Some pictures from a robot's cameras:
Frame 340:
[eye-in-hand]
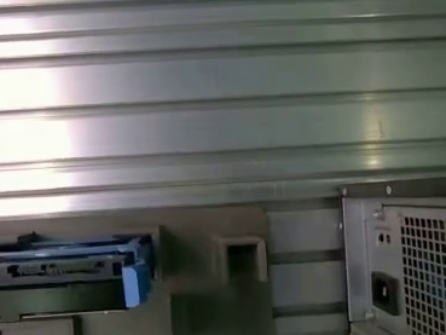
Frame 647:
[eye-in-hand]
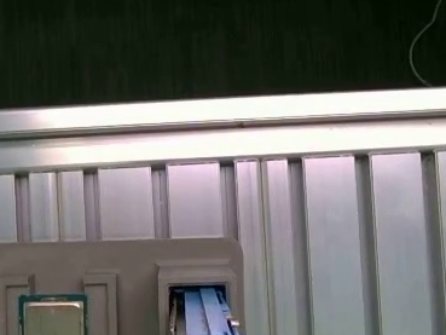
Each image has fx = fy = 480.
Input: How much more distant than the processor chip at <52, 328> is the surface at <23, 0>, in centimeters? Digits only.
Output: 81.8
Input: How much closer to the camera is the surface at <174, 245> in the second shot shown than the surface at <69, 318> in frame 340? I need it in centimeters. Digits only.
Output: 6.1
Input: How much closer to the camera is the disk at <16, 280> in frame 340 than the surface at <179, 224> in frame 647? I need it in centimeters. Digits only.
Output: 7.9
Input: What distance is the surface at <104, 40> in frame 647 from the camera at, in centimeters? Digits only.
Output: 107.9
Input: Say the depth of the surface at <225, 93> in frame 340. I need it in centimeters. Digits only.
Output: 36.6
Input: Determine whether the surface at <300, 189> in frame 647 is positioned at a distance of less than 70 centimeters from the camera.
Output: yes
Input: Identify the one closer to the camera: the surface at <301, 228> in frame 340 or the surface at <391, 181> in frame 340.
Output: surface at <391, 181> in frame 340
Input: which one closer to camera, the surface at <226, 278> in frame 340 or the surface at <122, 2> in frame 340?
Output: surface at <226, 278> in frame 340
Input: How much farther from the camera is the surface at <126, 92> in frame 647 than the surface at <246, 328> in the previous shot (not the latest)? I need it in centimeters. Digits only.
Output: 72.7
